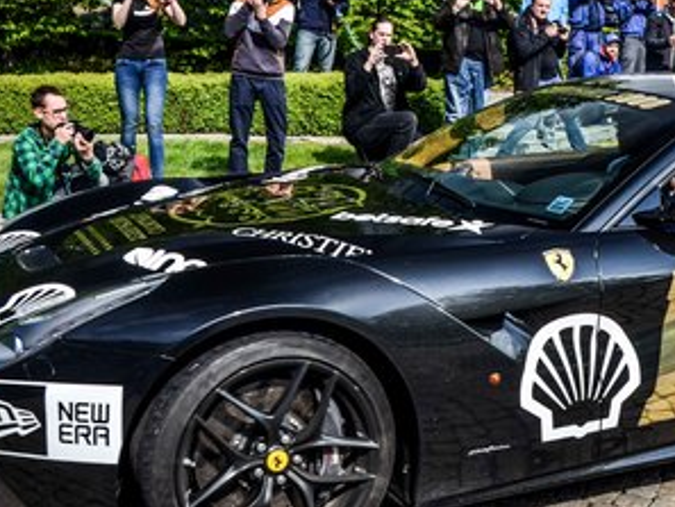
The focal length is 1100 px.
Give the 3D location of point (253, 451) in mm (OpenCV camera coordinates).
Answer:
(-231, 554, 3206)

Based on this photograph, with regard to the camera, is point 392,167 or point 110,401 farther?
point 392,167

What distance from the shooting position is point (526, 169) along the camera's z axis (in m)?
4.29

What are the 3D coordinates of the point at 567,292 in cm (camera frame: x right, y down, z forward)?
(72, 12, 342)

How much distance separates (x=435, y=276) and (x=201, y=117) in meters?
10.4

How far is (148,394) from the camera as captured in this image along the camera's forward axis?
3.12 meters

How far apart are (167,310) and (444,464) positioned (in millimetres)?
945

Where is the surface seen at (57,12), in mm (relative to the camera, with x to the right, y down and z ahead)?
(-4564, -3976, 18454)

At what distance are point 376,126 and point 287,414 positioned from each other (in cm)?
575

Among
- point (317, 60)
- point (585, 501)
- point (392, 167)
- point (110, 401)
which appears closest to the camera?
point (110, 401)

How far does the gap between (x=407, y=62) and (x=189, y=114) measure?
4.92 metres

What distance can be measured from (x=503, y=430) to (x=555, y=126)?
1518mm

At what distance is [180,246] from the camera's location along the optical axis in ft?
11.5

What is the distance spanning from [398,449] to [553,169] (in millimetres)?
1382

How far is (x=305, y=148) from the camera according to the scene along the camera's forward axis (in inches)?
483

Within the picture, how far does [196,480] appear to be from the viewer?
10.5 ft

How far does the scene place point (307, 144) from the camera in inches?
500

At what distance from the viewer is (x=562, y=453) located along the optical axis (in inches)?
138

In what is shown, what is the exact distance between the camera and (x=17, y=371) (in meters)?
3.11

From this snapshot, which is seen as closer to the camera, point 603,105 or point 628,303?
point 628,303

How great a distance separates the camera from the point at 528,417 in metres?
3.41

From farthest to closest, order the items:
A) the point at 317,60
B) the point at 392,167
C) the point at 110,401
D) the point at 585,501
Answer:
the point at 317,60 > the point at 392,167 > the point at 585,501 > the point at 110,401

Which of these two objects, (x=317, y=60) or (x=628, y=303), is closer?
(x=628, y=303)
